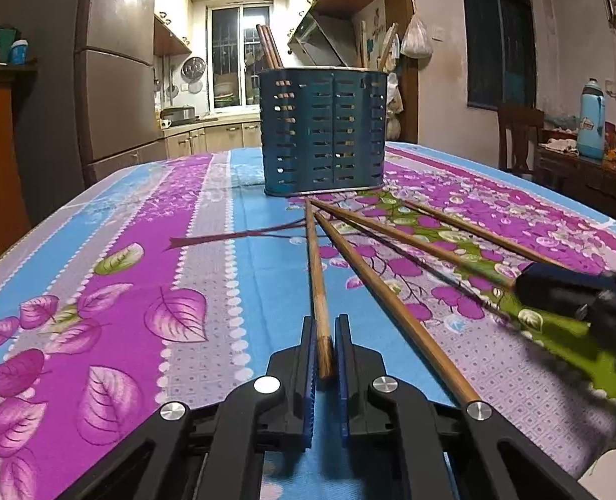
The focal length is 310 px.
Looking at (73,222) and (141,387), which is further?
(73,222)

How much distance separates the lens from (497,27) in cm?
136.8

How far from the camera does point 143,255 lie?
21.8 cm

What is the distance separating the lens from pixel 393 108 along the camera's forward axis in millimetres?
1497

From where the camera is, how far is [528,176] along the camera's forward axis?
1.656 metres

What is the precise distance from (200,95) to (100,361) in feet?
11.915

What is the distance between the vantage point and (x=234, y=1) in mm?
2648

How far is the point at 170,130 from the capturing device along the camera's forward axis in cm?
166.7

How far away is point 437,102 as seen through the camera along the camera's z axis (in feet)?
4.769

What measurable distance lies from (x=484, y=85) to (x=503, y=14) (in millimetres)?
650

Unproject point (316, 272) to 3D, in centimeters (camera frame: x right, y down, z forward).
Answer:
(0.5, 1.3, 17.6)

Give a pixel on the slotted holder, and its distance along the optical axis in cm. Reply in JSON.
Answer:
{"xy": [324, 131], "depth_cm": 30.9}

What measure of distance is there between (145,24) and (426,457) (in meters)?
1.456

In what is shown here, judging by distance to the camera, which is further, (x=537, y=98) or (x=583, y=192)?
(x=537, y=98)

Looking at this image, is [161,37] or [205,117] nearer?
[161,37]

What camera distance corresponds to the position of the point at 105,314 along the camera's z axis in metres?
0.151

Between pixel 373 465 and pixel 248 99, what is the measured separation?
380.5 cm

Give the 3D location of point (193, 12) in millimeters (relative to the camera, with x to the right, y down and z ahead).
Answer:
(-1364, -2721, 2592)
